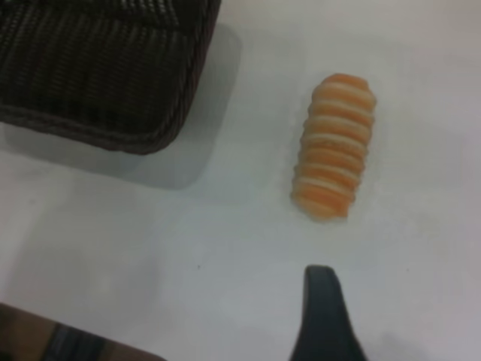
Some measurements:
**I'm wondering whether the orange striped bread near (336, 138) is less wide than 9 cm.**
Yes

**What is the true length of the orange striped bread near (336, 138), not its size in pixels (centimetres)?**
Around 14.5 cm

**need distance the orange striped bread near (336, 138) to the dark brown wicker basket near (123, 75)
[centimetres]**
Around 24.1 cm

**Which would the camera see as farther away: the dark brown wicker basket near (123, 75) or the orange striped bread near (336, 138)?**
The dark brown wicker basket

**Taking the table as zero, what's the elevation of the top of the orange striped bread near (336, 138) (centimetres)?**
Around 4.3 cm

